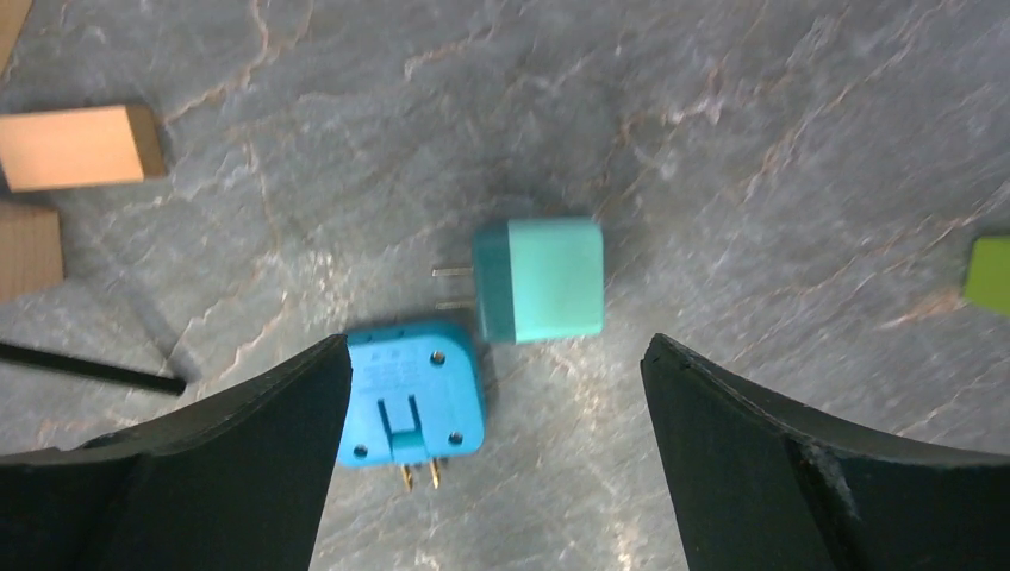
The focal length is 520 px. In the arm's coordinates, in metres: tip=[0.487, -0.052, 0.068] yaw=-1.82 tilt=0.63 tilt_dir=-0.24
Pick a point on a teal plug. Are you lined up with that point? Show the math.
Teal plug: pixel (537, 256)
Spot straight below the gripper: (498, 311)
Offset right in the image ~ 0.013 m
Offset up in the image ~ 0.020 m
Image right, in the arm's axes = (cos(yaw), sin(yaw)) = (cos(-1.82), sin(-1.82)) = (-0.247, -0.969)
Image up, in the arm's axes = (-sin(yaw), cos(yaw)) = (0.969, -0.247)
Move = offset right * image right + offset up * image up = 0.013 * (-0.247, -0.969) + 0.020 * (0.969, -0.247) = (0.016, -0.018) m
Target = tip + move = (0.487, -0.052) + (0.016, -0.018) = (0.503, -0.070) m
Length of the move = sqrt(0.016**2 + (-0.018)**2) = 0.024 m
Lined up (within 0.02 m)? 0.024 >= 0.02, so no
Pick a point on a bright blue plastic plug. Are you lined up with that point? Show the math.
Bright blue plastic plug: pixel (415, 409)
Spot straight below the gripper: (498, 311)
Offset right in the image ~ -0.034 m
Offset up in the image ~ -0.047 m
Image right, in the arm's axes = (cos(yaw), sin(yaw)) = (cos(-1.82), sin(-1.82)) = (-0.247, -0.969)
Image up, in the arm's axes = (-sin(yaw), cos(yaw)) = (0.969, -0.247)
Move = offset right * image right + offset up * image up = -0.034 * (-0.247, -0.969) + (-0.047) * (0.969, -0.247) = (-0.037, 0.045) m
Target = tip + move = (0.487, -0.052) + (-0.037, 0.045) = (0.450, -0.007) m
Length of the move = sqrt((-0.037)**2 + 0.045**2) = 0.058 m
Lined up (within 0.02 m)? 0.058 >= 0.02, so no
